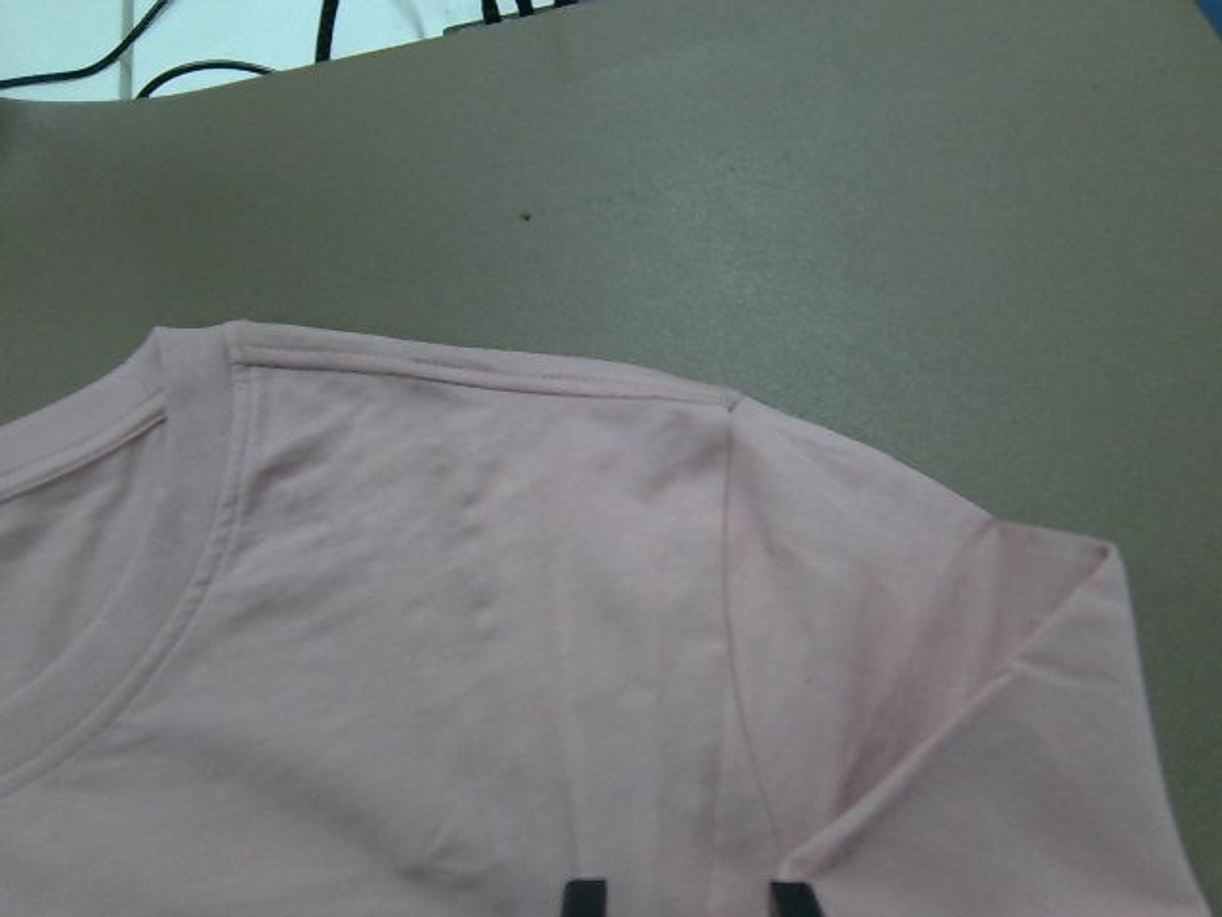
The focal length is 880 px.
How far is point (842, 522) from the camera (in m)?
0.204
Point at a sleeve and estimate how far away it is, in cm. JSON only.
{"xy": [944, 711], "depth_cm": 18.3}
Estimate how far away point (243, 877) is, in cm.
18.2
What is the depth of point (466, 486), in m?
0.216
